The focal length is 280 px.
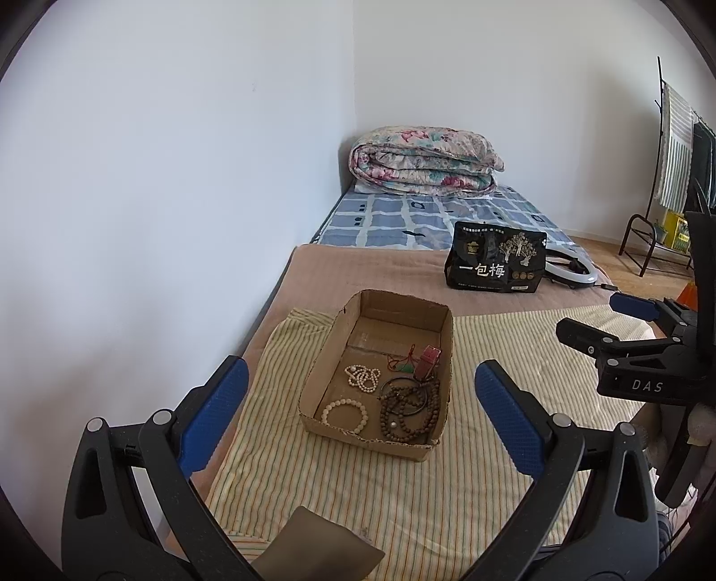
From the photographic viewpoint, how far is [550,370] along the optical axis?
0.38 metres

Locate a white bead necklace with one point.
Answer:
(362, 379)

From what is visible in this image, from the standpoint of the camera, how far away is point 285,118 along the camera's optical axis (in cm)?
56.5

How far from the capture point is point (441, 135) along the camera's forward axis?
43.52 inches

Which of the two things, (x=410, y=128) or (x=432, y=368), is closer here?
(x=432, y=368)

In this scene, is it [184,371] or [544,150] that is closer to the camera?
[184,371]

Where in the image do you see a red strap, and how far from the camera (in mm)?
(429, 361), 362 mm

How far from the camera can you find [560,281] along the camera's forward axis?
0.59 meters

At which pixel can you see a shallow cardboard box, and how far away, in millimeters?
[329, 346], 394 millimeters

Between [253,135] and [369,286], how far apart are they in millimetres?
403

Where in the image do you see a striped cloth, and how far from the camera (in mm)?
(358, 491), 261 mm

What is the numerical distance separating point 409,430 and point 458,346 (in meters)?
0.19

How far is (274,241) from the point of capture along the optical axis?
607 mm

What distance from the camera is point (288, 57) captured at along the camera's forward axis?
49.9 cm

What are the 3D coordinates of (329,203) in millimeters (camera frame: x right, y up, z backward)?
(-119, 321, -1088)

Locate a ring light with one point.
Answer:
[571, 267]

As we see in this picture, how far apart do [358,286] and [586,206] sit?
81.35 inches

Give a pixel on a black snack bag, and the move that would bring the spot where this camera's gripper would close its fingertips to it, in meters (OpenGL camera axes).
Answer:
[496,264], offset (0.307, 0.074, -0.432)

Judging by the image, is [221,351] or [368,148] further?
[368,148]

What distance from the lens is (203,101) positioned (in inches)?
11.09

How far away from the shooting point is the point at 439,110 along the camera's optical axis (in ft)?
4.58

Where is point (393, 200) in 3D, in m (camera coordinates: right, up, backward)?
(0.152, 0.360, -1.183)

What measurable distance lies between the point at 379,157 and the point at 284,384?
1.08m
